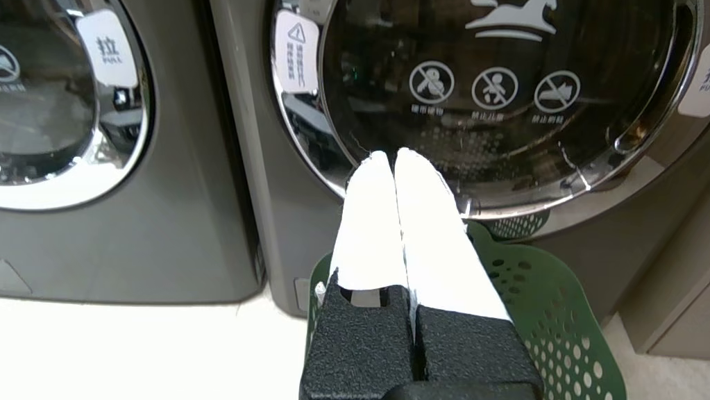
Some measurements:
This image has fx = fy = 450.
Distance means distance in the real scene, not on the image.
Q: Distance of the point at (432, 104) relative to the point at (44, 379)? Tell me briefly.
A: Around 85.4 centimeters.
Q: Depth to the point at (206, 28), please. Tell me briefly.
A: Close to 57.0 centimeters.
Q: Depth estimate for the point at (432, 104), please. Tell me briefly.
A: 55.3 centimeters or so.
Q: I need the actual distance from the point at (152, 144) to the point at (572, 281), not the on-screen one. Tell me briefly.
A: Best guess: 63.5 centimeters.
Q: Tell me the distance from the viewpoint to the point at (44, 379). Tell me briefly.
A: 84.2 centimeters, roughly.
Q: Which is the closer of the two, the point at (572, 281) or the point at (487, 95)? Answer in a sentence.
A: The point at (487, 95) is closest.
Q: Estimate depth: the point at (152, 144). Tell me briefly.
A: 65.1 centimeters.
